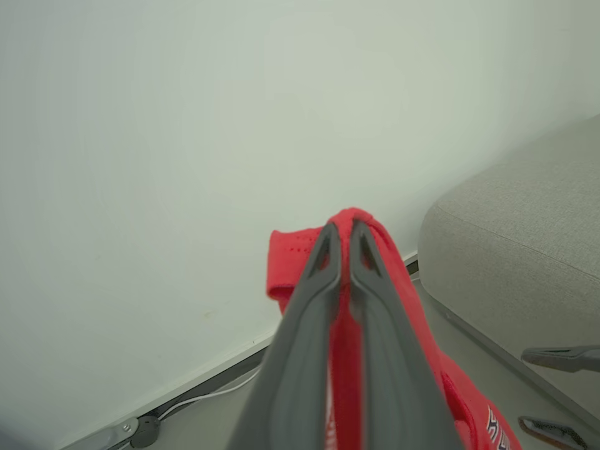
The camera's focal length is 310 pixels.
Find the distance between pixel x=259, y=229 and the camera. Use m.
0.595 m

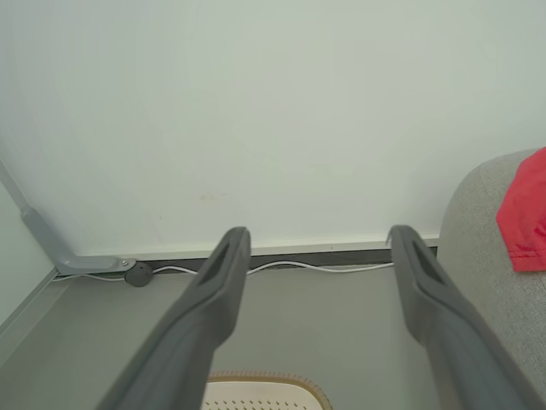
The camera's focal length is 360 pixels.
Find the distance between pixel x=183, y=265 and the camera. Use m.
0.814 m

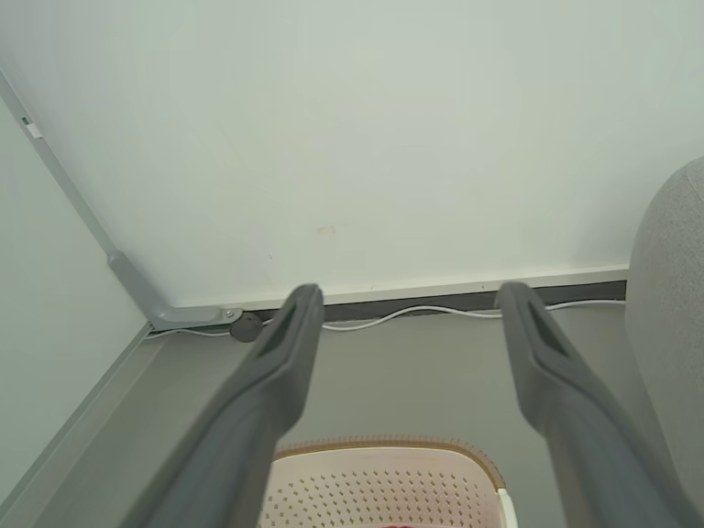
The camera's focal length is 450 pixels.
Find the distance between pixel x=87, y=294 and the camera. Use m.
0.766 m

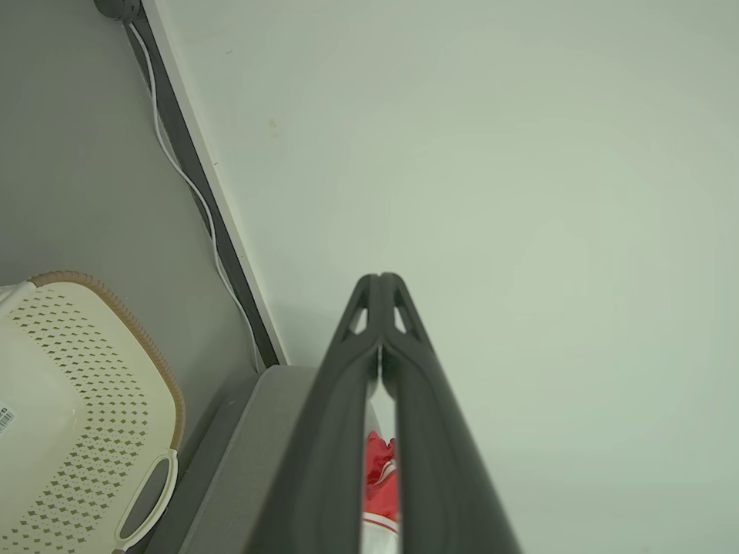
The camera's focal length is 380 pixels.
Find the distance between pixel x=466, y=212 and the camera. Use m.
0.439 m

